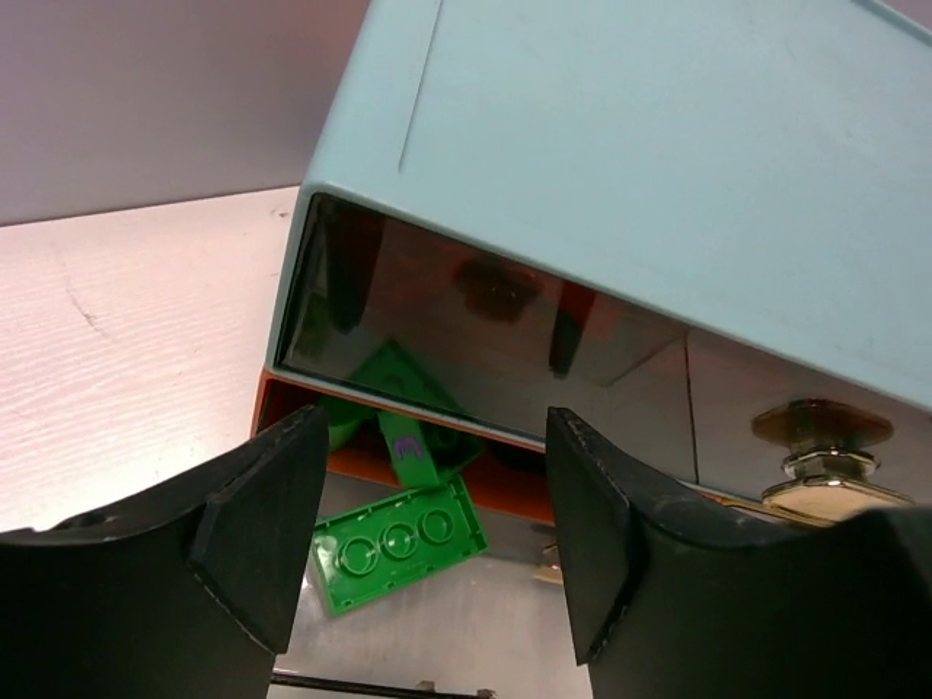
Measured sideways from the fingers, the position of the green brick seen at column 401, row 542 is 0.014 meters to the left.
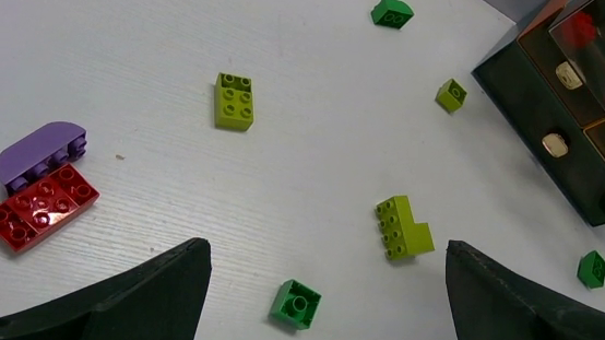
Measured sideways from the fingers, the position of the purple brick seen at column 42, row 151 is 0.200 meters to the left.
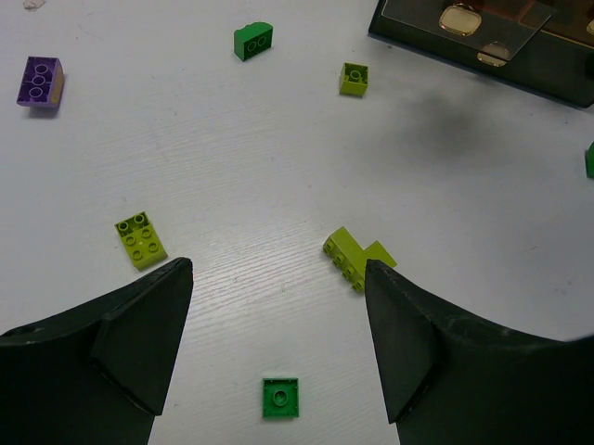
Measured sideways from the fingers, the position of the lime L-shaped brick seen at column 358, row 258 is 0.072 meters to the right.
